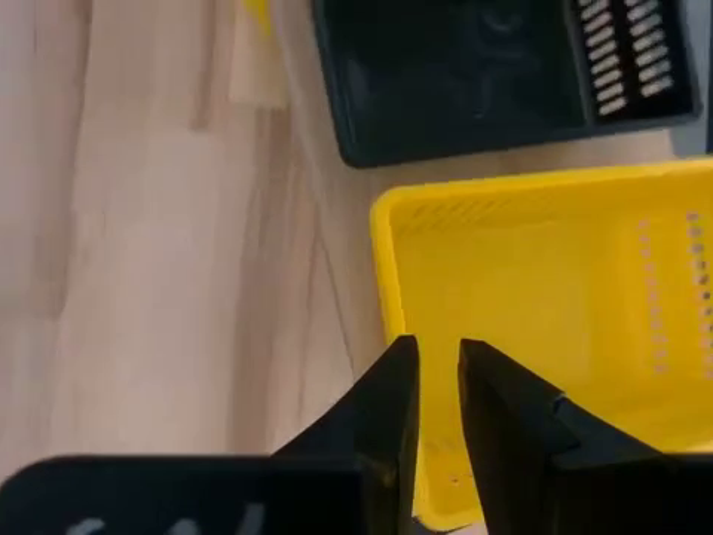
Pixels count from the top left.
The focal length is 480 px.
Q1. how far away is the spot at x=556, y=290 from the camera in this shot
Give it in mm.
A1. 219 mm

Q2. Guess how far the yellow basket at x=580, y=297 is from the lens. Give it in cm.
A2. 22.1 cm

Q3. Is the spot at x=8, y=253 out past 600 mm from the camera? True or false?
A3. false

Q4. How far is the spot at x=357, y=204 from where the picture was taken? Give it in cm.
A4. 22.0 cm

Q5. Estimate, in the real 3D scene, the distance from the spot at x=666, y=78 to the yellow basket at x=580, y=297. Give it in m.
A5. 0.106 m

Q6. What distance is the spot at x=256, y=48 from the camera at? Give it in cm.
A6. 36.3 cm

